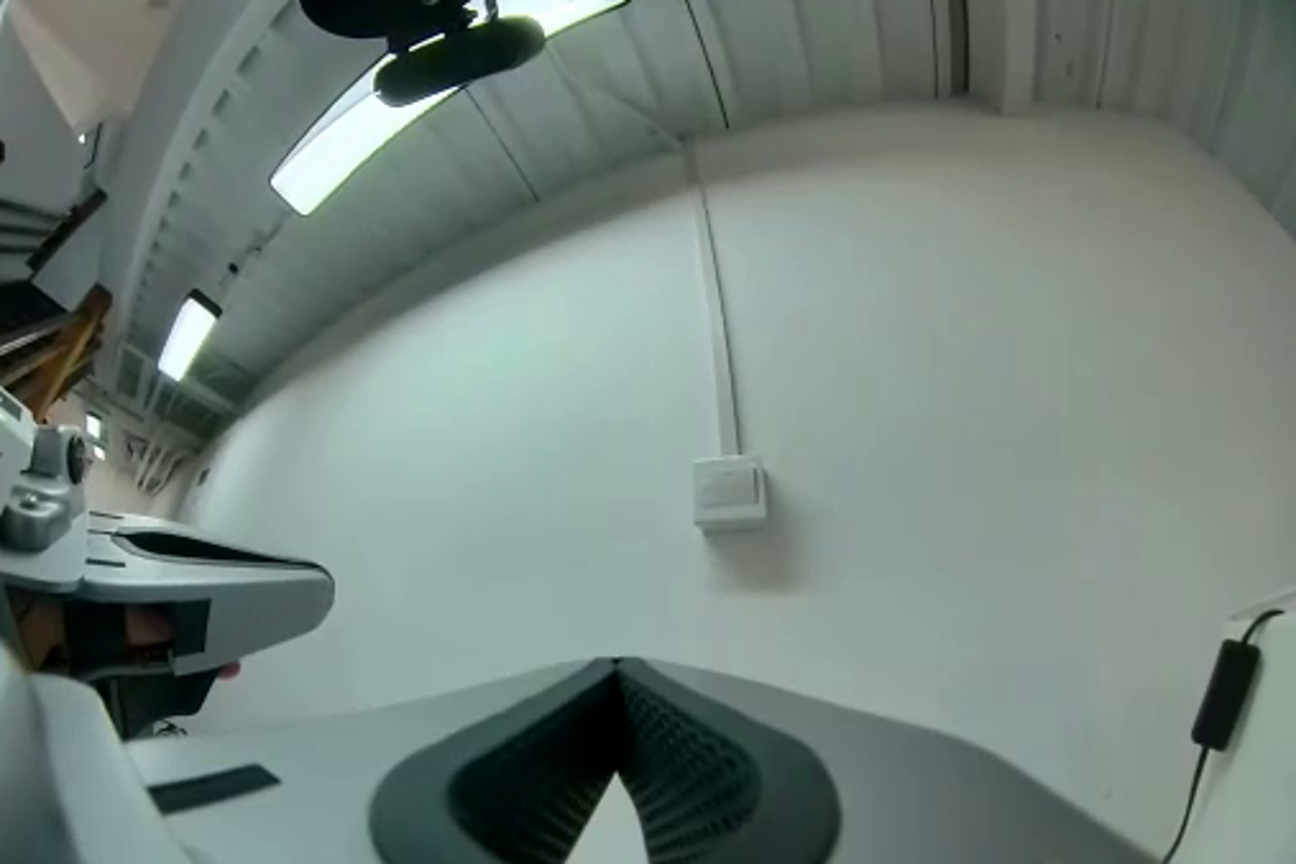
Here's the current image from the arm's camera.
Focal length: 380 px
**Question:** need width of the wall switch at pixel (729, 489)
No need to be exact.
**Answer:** Around 80mm

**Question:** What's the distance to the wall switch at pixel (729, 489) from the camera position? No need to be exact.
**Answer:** Around 423mm

